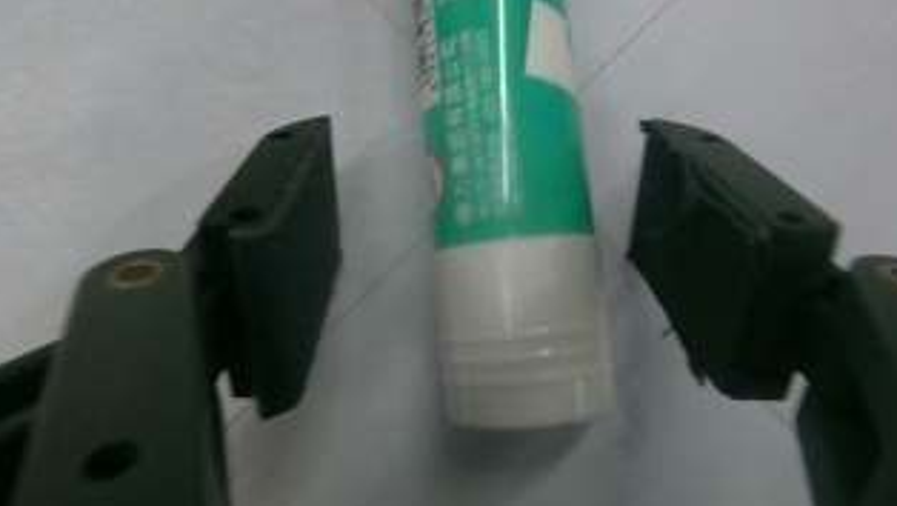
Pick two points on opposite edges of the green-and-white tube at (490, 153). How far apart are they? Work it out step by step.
Real size ≈ 2.2 cm
Endpoints: (430, 160), (580, 143)
Size in pixels = √((580 − 430)² + (160 − 143)²) = 151 px
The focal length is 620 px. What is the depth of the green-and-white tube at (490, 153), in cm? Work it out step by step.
Depth = focal length × real size / size in pixels = 620 × 2.2 / 151 = 9.0 cm
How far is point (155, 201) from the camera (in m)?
0.11
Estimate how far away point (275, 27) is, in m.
0.12
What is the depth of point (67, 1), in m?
0.11
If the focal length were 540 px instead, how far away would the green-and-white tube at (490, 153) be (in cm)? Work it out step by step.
Depth = focal length × real size / size in pixels = 540 × 2.2 / 151 = 7.9 cm
